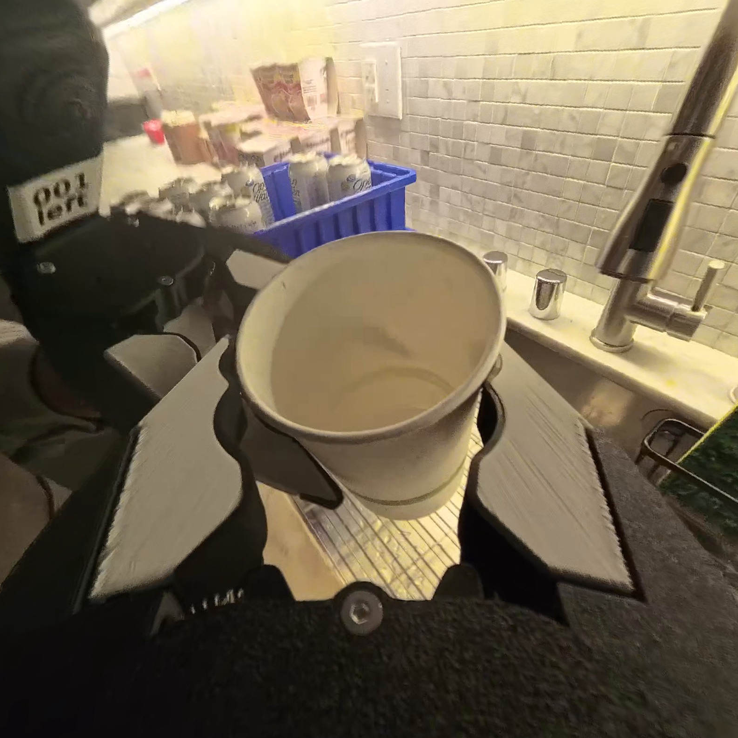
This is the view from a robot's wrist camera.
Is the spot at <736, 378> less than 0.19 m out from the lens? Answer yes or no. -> No.
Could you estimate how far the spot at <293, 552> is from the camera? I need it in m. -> 0.359 m.
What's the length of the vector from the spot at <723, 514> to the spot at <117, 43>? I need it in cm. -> 332.3 cm.
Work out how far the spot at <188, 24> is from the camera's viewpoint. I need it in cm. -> 130.4 cm.
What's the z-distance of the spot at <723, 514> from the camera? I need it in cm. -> 41.2 cm.
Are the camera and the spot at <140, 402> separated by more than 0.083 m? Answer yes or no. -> Yes.
